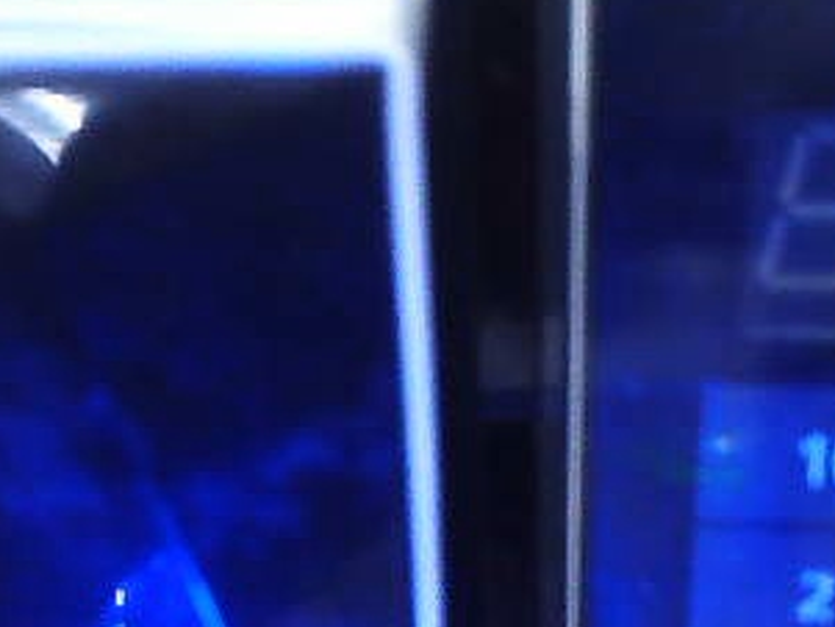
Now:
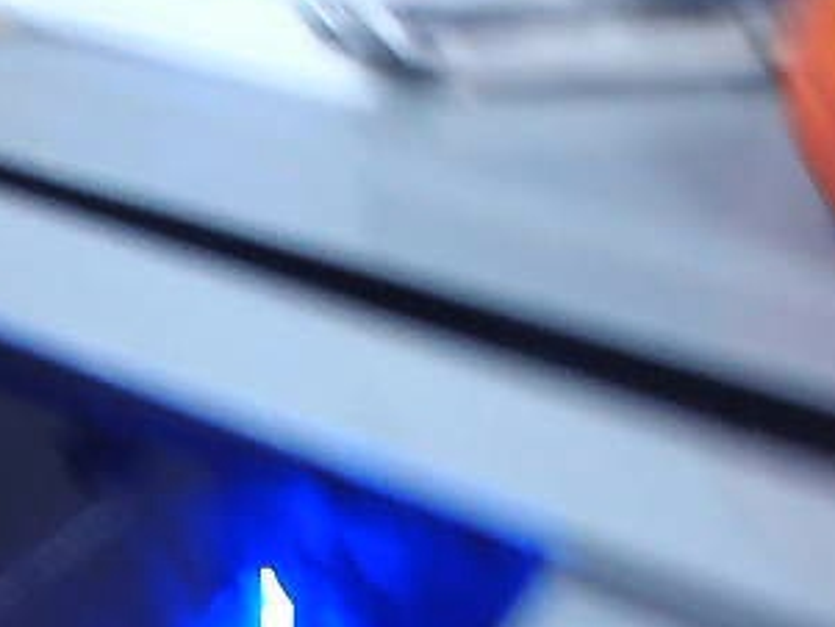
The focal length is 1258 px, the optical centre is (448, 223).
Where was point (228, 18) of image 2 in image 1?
out of view
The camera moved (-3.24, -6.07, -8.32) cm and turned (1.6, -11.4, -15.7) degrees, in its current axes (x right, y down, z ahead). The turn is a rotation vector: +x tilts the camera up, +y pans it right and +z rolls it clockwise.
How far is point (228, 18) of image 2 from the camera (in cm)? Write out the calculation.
Match in image 1: out of view, so can't triangulate
Estimated depth ≈ 31.7 cm
